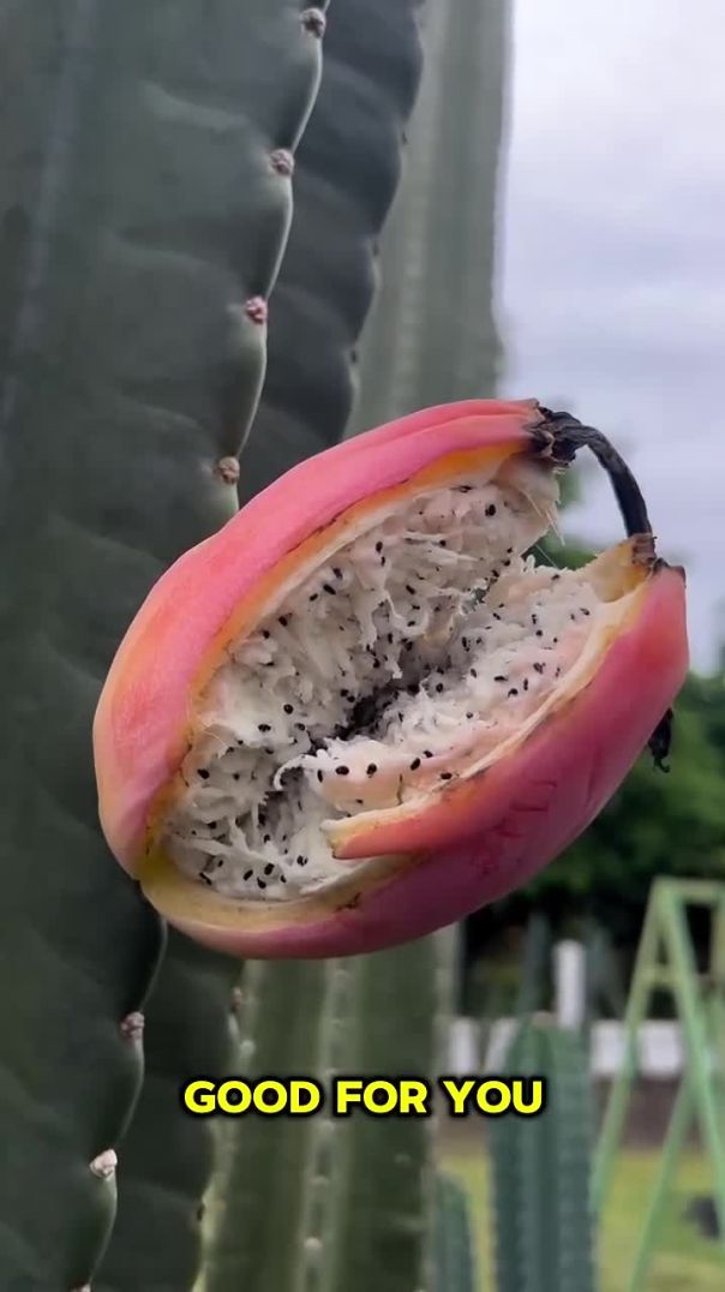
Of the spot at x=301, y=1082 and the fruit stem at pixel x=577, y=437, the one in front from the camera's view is the fruit stem at pixel x=577, y=437.
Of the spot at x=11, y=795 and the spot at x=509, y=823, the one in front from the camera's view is the spot at x=509, y=823.
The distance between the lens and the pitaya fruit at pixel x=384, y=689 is 291 mm.
